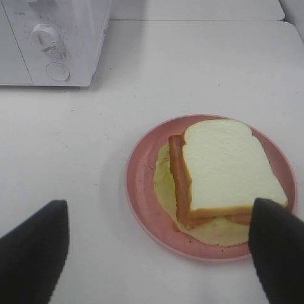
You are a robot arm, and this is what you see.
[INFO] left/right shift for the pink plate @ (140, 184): Left: 1.9 centimetres
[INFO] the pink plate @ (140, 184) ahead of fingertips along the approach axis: 25.2 centimetres
